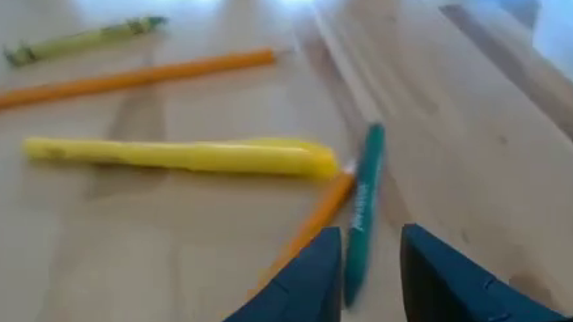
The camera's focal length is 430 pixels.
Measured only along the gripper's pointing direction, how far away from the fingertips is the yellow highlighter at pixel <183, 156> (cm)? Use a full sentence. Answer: For the fingertips to be even with the yellow highlighter at pixel <183, 156>, the arm must advance 7 centimetres.
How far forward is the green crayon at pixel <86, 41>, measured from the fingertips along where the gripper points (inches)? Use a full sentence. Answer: Moving straight along its axis, the tool tip reaches the level of the green crayon at pixel <86, 41> after 7 inches.
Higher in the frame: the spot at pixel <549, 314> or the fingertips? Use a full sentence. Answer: The fingertips are higher in the frame.
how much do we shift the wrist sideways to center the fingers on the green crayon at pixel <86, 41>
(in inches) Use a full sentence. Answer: The lateral offset of the green crayon at pixel <86, 41> from the gripper fingertips is 6 inches to the left.
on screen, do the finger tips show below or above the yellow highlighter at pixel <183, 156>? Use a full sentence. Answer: The finger tips appear below the yellow highlighter at pixel <183, 156> in the frame.
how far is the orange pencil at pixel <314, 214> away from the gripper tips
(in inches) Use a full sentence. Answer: Right now, the orange pencil at pixel <314, 214> is 2 inches from the gripper tips.
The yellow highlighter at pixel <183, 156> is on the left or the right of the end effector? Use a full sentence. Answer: Relative to the gripper, the yellow highlighter at pixel <183, 156> is on the left.
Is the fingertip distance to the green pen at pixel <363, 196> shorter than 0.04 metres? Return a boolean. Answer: false
